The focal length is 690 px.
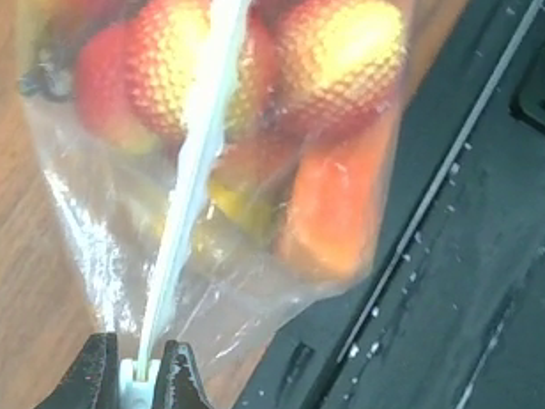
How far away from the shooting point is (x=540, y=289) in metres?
0.385

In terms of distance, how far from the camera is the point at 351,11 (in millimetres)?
155

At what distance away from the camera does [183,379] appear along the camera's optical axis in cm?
11.8

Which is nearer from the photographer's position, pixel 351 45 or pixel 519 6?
pixel 351 45

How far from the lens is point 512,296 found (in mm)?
382

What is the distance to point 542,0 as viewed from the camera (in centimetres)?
43.0

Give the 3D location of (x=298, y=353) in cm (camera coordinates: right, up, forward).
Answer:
(1.3, -7.7, 36.0)

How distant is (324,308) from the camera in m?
0.369

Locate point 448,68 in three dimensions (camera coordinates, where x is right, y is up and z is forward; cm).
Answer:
(9.8, 7.6, 41.0)

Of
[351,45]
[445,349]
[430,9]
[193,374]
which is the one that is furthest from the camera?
[430,9]

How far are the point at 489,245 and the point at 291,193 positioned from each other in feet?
0.835

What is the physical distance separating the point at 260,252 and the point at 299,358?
0.697 ft

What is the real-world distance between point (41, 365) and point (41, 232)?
0.068 metres

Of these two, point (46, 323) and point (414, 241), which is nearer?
point (46, 323)

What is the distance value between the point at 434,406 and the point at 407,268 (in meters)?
0.072

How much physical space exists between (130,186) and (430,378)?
0.829 ft

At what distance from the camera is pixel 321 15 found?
157mm

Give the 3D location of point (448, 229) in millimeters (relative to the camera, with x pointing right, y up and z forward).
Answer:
(93, -14, 386)

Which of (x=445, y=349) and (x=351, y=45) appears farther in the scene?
(x=445, y=349)

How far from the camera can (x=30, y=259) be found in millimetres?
344

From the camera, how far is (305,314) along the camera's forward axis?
14.45 inches

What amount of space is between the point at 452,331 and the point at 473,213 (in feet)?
0.215

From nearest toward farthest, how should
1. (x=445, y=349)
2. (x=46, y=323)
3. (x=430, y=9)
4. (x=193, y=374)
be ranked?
(x=193, y=374)
(x=46, y=323)
(x=445, y=349)
(x=430, y=9)
